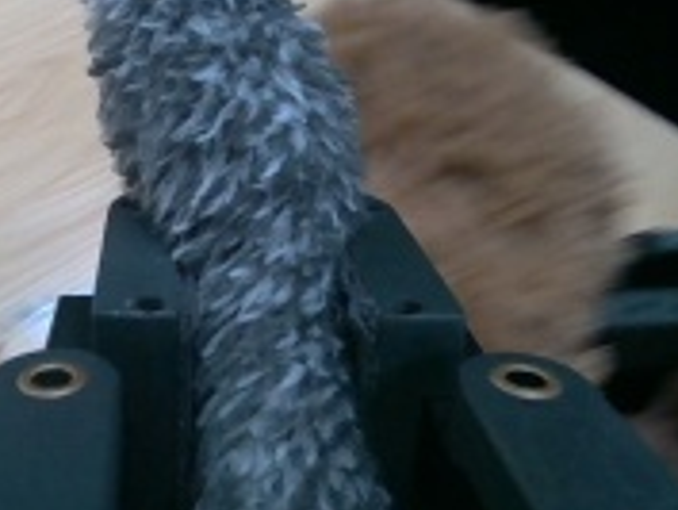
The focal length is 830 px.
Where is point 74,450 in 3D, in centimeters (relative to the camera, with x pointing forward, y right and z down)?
(6.4, -2.1, 1.6)

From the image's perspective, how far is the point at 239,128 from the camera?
0.323 ft

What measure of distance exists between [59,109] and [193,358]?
0.905ft

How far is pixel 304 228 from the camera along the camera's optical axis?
0.095m

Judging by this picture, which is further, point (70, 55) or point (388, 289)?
point (70, 55)

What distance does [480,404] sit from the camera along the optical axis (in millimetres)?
75

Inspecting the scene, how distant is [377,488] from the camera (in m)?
0.083

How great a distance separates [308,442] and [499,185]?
84mm

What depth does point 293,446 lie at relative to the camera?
0.079 metres

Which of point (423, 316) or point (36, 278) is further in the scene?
point (36, 278)

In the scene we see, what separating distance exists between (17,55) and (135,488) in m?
0.310

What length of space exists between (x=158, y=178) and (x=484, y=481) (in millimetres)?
51

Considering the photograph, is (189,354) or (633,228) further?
(633,228)

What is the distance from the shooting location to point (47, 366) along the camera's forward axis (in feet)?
0.246

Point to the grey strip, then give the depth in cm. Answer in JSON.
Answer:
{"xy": [231, 155], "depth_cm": 9.7}

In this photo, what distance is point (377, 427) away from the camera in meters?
0.085

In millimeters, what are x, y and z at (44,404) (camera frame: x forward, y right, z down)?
(69, -26, 13)

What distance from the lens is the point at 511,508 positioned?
0.065 m
